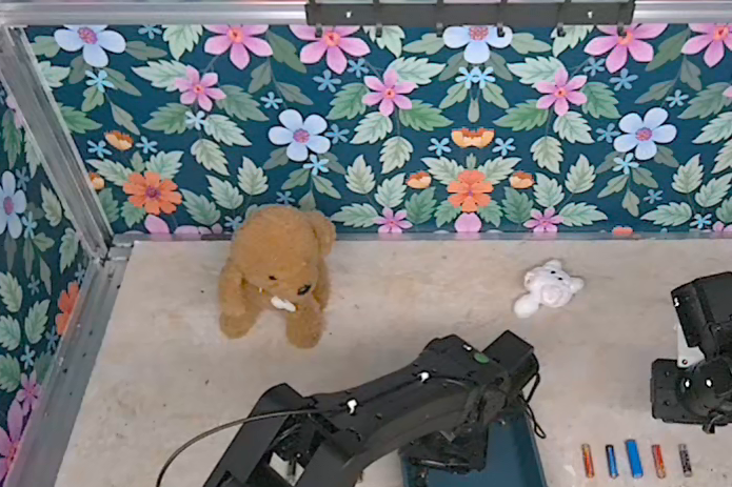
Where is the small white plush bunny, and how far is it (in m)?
(547, 284), 1.127 m
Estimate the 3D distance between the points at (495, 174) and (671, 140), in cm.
26.2
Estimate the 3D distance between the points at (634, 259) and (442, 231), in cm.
30.9
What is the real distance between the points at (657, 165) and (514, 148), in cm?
22.1
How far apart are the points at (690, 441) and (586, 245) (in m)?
0.366
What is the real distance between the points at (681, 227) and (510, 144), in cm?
34.2
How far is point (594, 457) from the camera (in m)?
0.986
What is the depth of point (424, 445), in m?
0.881
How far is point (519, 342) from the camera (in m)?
0.832
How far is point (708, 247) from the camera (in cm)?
123.4
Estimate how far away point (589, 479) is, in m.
0.966
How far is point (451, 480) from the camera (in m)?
0.952
